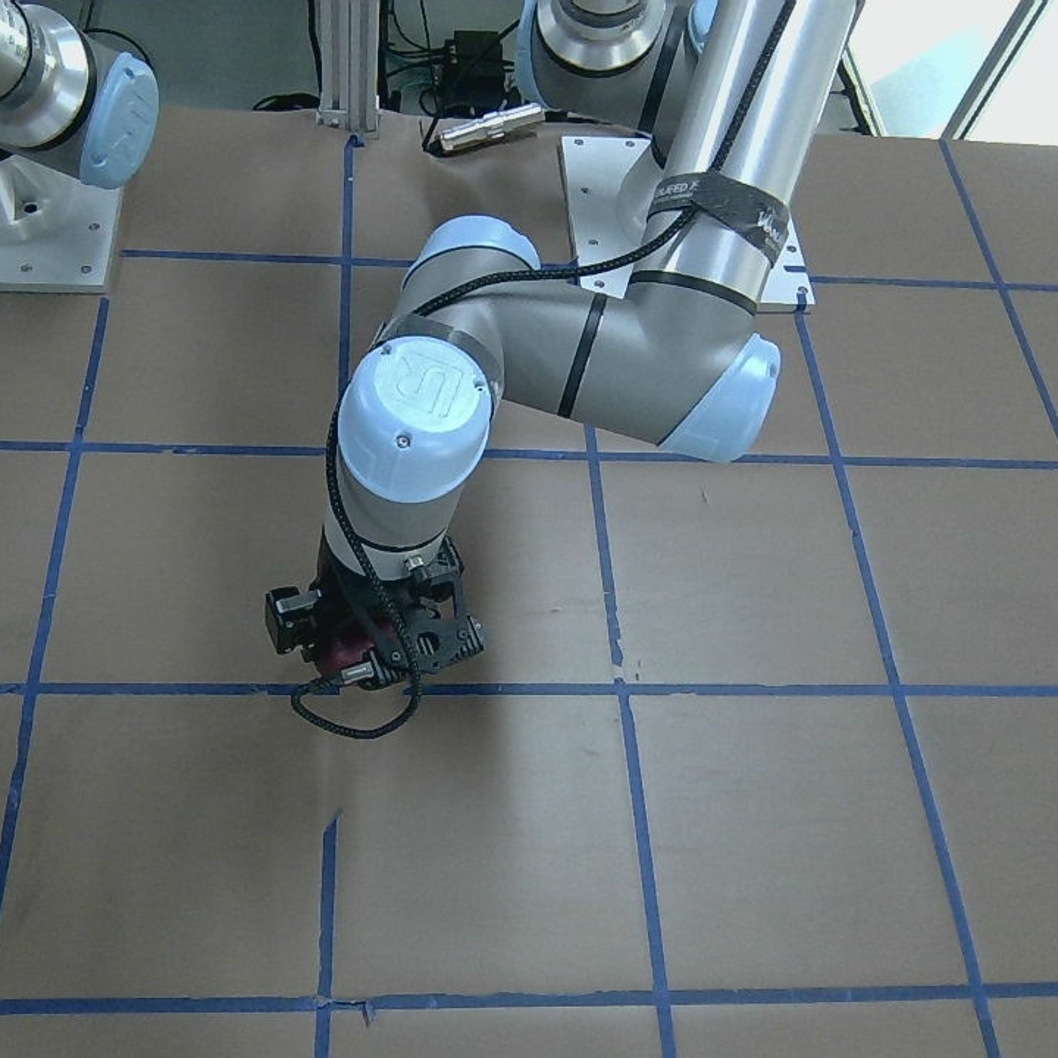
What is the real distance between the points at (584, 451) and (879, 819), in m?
0.408
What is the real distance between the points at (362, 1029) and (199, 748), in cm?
24.6
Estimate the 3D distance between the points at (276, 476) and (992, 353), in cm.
75.9
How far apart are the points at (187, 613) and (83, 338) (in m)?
0.334
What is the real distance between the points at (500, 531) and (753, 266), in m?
0.413
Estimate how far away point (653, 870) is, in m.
0.792
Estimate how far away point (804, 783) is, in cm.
83.2
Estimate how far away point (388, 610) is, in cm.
66.5
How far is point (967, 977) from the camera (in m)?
0.764
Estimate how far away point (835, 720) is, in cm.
86.0
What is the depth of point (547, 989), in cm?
74.5
